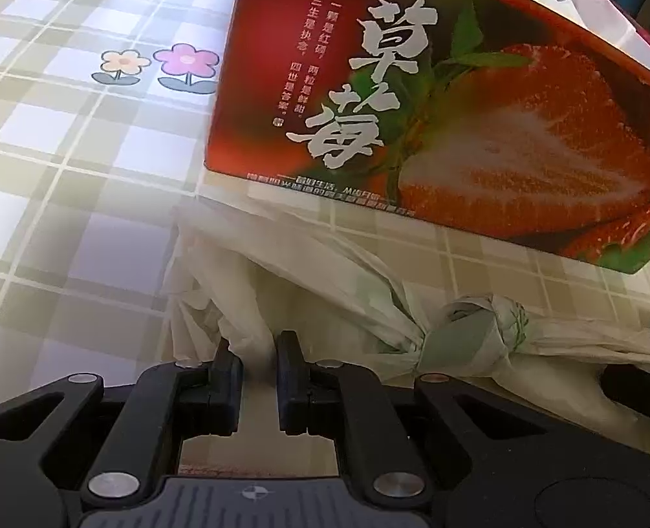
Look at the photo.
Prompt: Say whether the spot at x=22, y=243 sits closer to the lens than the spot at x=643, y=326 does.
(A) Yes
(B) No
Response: A

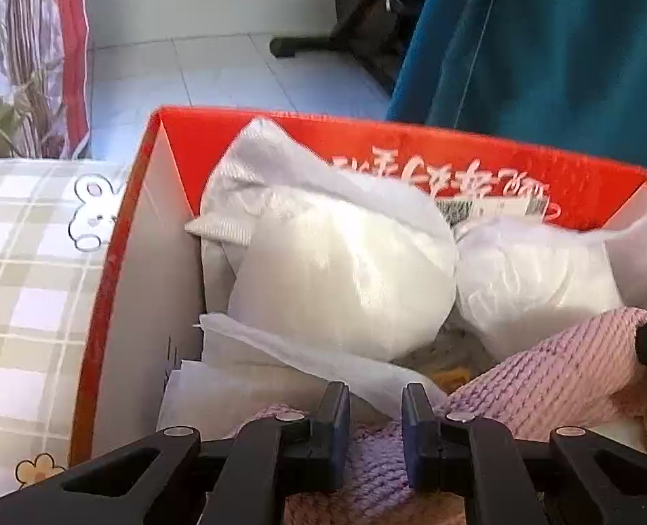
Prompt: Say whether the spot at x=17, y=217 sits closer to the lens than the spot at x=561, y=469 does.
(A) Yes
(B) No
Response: B

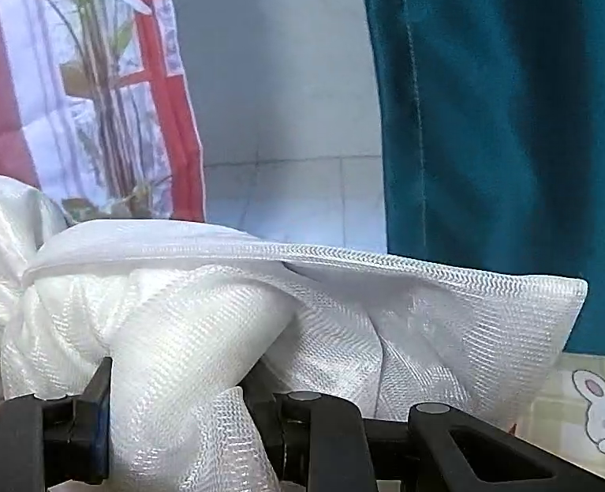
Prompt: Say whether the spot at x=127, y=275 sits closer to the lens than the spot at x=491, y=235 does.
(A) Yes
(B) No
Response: A

